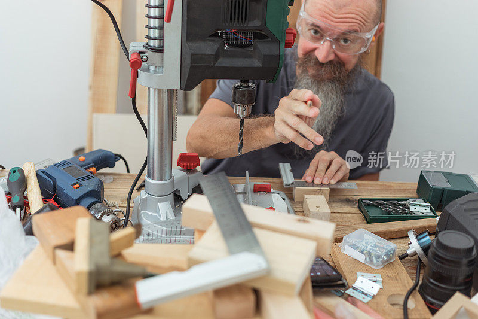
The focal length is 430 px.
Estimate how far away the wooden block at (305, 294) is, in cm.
62.7
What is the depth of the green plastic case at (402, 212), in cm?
116.3
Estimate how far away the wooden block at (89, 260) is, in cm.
54.6
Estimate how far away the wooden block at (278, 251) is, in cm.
59.9
